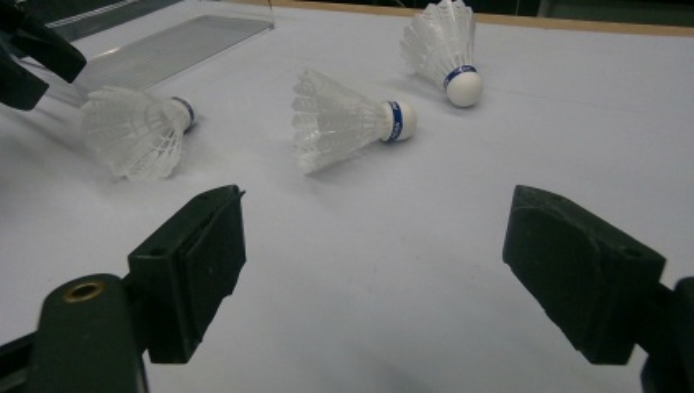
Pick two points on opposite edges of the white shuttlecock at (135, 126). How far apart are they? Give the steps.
Physical size ≈ 5.8 cm
Edge pixels: (128, 177), (141, 93)
Size in pixels = √((141 − 128)² + (177 − 93)²) = 85 px
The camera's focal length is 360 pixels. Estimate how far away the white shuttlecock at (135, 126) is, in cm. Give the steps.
Distance = focal length × physical size / size in pixels = 360 × 5.8 / 85 = 24.6 cm
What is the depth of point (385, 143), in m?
0.244
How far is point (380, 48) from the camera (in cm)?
37.1
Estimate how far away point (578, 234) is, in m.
0.075
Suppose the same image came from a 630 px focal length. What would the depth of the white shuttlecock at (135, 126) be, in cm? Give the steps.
Distance = focal length × physical size / size in pixels = 630 × 5.8 / 85 = 43.0 cm
